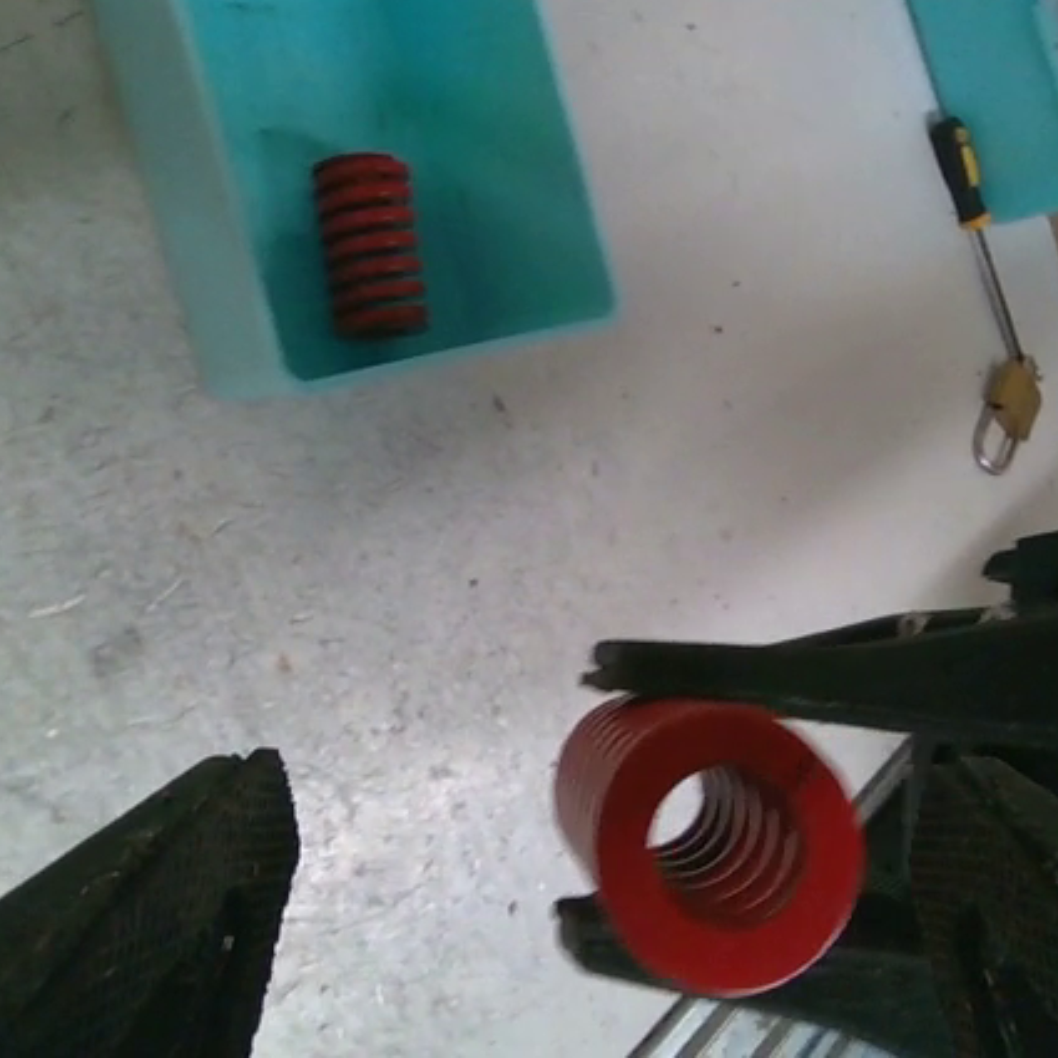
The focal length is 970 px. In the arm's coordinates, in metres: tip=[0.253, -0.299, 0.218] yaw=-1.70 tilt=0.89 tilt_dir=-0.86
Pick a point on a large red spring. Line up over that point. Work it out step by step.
Large red spring: pixel (733, 907)
Where the gripper would land: (123, 703)
Gap right in the image ≈ 0.025 m
Gap up in the image ≈ -0.015 m
Image right, in the arm's axes = (cos(yaw), sin(yaw)) = (cos(-1.70), sin(-1.70)) = (-0.129, -0.992)
Image up, in the arm's axes = (-sin(yaw), cos(yaw)) = (0.992, -0.129)
Move = gap right × image right + gap up × image up = 0.025 × (-0.129, -0.992) + (-0.015) × (0.992, -0.129) = (-0.018, -0.023) m
New position = tip + move = (0.253, -0.299) + (-0.018, -0.023) = (0.235, -0.322) m
Distance to move = √((-0.018)² + (-0.023)²) = 0.029 m
Lined up already (within 0.02 m)? 0.029 ≥ 0.02, so no
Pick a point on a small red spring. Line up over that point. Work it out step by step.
Small red spring: pixel (362, 187)
Where the gripper would land: (123, 703)
Gap right in the image ≈ 0.047 m
Gap up in the image ≈ 0.148 m
Image right, in the arm's axes = (cos(yaw), sin(yaw)) = (cos(-1.70), sin(-1.70)) = (-0.129, -0.992)
Image up, in the arm's axes = (-sin(yaw), cos(yaw)) = (0.992, -0.129)
Move = gap right × image right + gap up × image up = 0.047 × (-0.129, -0.992) + 0.148 × (0.992, -0.129) = (0.141, -0.066) m
New position = tip + move = (0.253, -0.299) + (0.141, -0.066) = (0.394, -0.365) m
Distance to move = √(0.141² + (-0.066)²) = 0.156 m
Lined up already (within 0.02 m)? 0.156 ≥ 0.02, so no
